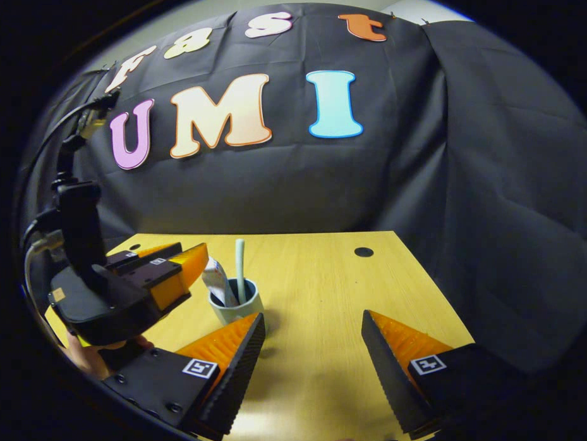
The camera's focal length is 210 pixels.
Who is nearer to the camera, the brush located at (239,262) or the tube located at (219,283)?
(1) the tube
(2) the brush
1
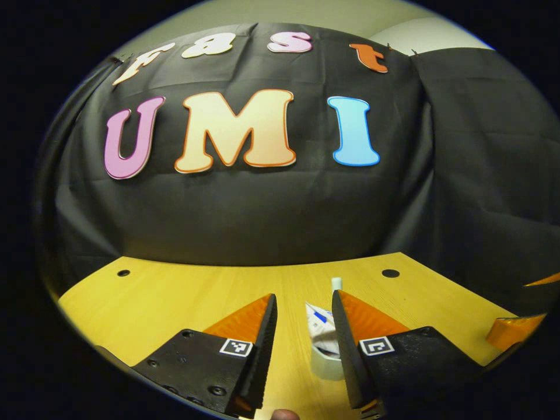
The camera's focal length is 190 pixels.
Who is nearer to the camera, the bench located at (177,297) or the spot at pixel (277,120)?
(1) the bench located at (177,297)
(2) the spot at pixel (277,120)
1
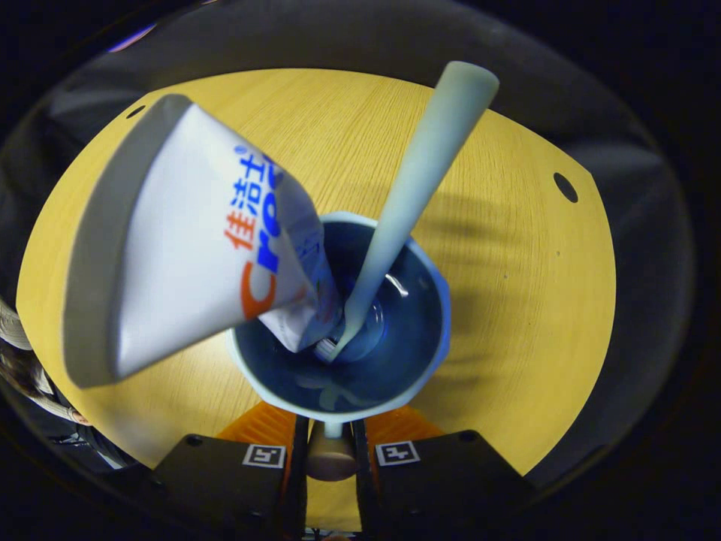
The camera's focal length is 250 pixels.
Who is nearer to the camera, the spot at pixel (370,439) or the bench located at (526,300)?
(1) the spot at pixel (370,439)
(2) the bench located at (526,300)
1
